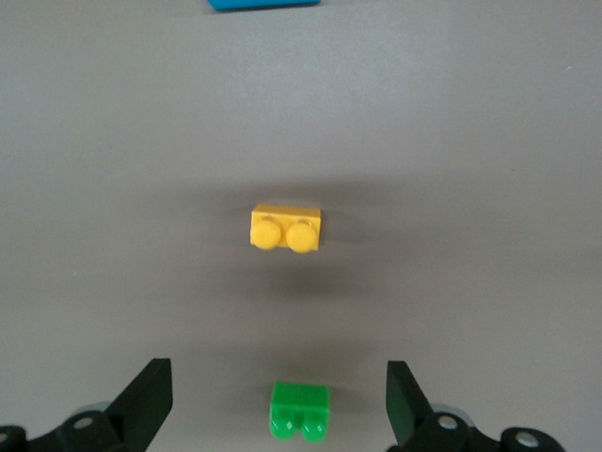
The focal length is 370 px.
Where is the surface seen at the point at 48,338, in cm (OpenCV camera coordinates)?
(-29.0, 12.3, 40.9)

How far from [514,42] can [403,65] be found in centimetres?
9.8

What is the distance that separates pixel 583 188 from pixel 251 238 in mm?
322

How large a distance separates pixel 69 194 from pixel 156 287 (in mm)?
127

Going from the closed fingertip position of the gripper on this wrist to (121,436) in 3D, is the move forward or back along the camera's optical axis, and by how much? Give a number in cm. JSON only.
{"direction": "back", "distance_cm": 5.1}

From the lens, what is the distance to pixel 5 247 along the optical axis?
0.38 m

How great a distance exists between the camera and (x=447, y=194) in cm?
35.4

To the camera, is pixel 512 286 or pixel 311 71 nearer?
pixel 311 71

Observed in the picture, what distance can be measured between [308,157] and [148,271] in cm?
20.6

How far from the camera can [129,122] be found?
343mm

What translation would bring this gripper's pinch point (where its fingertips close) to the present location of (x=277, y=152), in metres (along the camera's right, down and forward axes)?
(-0.015, -0.136, 0.183)

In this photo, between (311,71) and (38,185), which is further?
(38,185)

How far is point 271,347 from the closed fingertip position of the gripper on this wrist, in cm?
25.2

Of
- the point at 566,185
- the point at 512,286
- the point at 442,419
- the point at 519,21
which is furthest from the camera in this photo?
the point at 512,286

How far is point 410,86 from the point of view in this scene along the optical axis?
328 mm

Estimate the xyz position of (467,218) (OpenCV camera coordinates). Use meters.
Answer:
(0.163, -0.011, 0.360)

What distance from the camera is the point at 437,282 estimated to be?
1.246ft

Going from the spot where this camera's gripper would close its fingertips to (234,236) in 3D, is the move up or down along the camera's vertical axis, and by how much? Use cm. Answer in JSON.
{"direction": "up", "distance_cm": 5.5}

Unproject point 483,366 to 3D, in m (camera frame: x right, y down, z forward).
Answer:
(0.201, 0.153, 0.406)

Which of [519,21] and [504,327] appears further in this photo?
[504,327]

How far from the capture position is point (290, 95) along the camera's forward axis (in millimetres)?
333

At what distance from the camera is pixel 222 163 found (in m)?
0.35

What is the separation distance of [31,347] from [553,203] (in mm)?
582

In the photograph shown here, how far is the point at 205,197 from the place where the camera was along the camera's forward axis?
0.36 m

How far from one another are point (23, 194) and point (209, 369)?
0.874ft

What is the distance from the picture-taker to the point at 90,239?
0.38m

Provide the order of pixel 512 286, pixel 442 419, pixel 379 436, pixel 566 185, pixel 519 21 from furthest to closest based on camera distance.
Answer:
pixel 379 436 → pixel 512 286 → pixel 566 185 → pixel 519 21 → pixel 442 419
